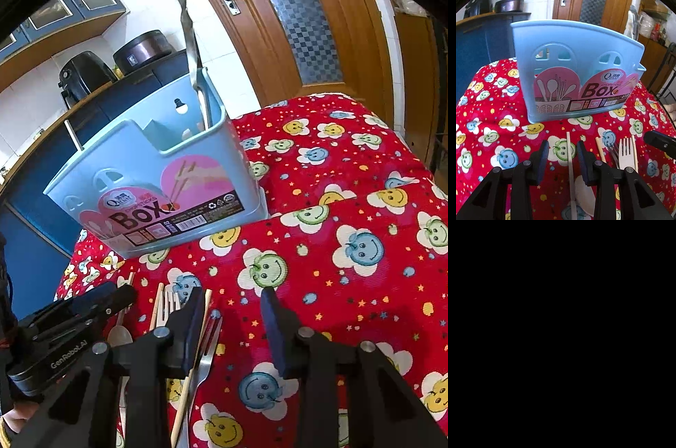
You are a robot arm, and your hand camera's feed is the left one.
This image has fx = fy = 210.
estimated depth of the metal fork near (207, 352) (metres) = 0.132
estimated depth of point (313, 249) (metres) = 0.143
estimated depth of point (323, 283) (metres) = 0.128
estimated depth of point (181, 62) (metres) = 0.958
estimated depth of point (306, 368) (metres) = 0.058
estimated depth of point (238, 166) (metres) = 0.154
